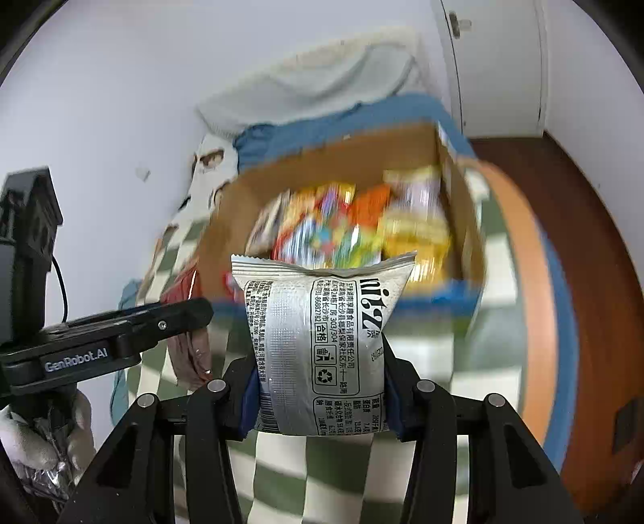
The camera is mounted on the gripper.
Tell me the distance between the camera and the spot at pixel (228, 274). In millimetres, please. A rough figure will do. Digits only.
Answer:
360
Estimate the camera's range to the spot at pixel (358, 59). In millimetres, please. A rough figure will do. Digits only.
Answer:
1040
Tell me the distance from the viewpoint to the spot at pixel (359, 191). In millimetres, please. A rough figure will do. Digits only.
Answer:
384
Distance from camera to the spot at pixel (219, 340) minus distance to the spot at pixel (414, 305): what is it? In millimetres, please. A rough figure will do. Digits only.
Answer:
185
Tell me the distance from the viewpoint to the spot at pixel (365, 379). In millimetres, please. A rough figure will do. Digits only.
Answer:
85
Camera distance of the spot at pixel (126, 271)? In millimetres, please. A rough figure will do. Digits only.
Answer:
903
